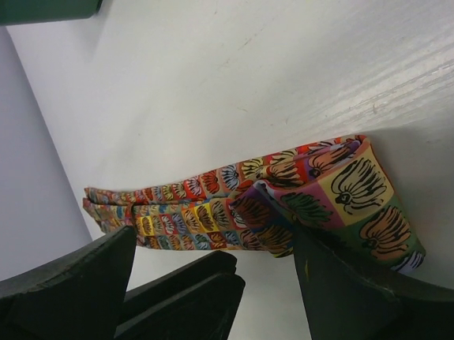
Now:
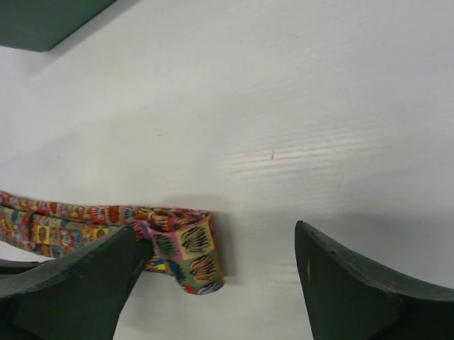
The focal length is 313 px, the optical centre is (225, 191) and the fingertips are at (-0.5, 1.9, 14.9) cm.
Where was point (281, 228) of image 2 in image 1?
out of view
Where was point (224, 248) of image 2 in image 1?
[403, 190]
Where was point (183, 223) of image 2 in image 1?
[326, 163]
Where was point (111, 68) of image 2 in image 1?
out of view
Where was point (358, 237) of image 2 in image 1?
out of view
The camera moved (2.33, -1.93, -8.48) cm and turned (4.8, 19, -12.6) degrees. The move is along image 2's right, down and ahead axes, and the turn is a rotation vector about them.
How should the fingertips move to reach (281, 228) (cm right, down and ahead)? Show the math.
Same point in image 1: out of view, so can't triangulate
Depth by eye ≈ 18.7 cm
Right of the camera = (x - centre x) · depth / focal length = (281 - 225) · 18.7 / 313 = 3.3 cm
Down from the camera = (y - centre y) · depth / focal length = (228 - 191) · 18.7 / 313 = 2.2 cm
Offset = (right, down, depth) - fingertips = (3.3, 2.2, 18.7) - (-0.5, 1.9, 14.9) = (3.8, 0.3, 3.8) cm
Between the fingers? no
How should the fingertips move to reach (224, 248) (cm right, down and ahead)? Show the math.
Same point in image 1: (403, 190)
Lens distortion: small
Without the rotation = (403, 190) rotated by (-4.8, -19, 12.6) degrees = (279, 239)
Parallax in x = 279 - 224 = 55 px
Pixels from centre = 279 - 225 = 54 px
Depth = (focal length · move right - pixels from centre · move ahead) / parallax = (313 · 2.33 - 54 · (-8.48)) / 55 = (729.29 - (-457.92)) / 55 = 1187.21 / 55 = 21.6 cm
Right of the camera = (x - centre x) · depth / focal length = (224 - 225) · 21.6 / 313 = -0.1 cm
Down from the camera = (y - centre y) · depth / focal length = (248 - 191) · 21.6 / 313 = 3.9 cm
Offset = (right, down, depth) - fingertips = (-0.1, 3.9, 21.6) - (-0.5, 1.9, 14.9) = (0.4, 2.0, 6.7) cm
Between the fingers? no
